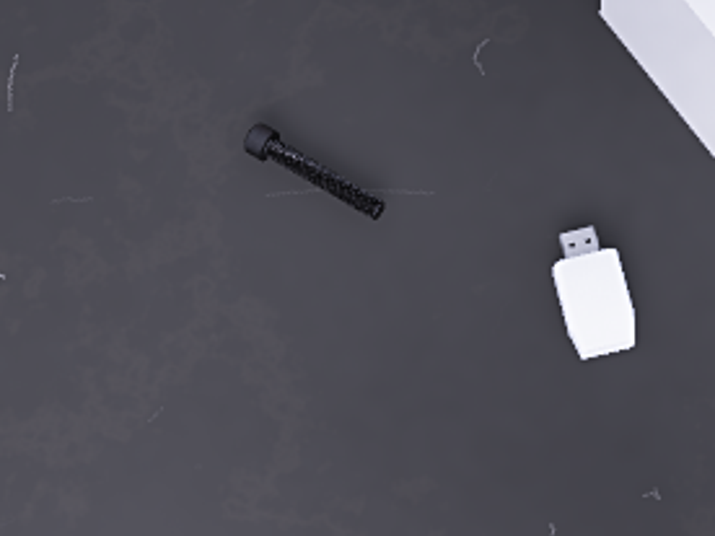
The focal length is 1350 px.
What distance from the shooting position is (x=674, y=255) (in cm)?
30.1

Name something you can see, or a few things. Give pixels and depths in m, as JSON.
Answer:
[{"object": "bolt", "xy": [312, 172], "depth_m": 0.313}, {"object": "plug", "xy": [594, 293], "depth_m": 0.292}]

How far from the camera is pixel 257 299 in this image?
1.022ft

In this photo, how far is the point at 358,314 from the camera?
0.307 meters

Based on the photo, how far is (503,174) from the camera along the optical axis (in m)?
0.312

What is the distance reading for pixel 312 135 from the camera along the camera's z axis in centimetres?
32.2
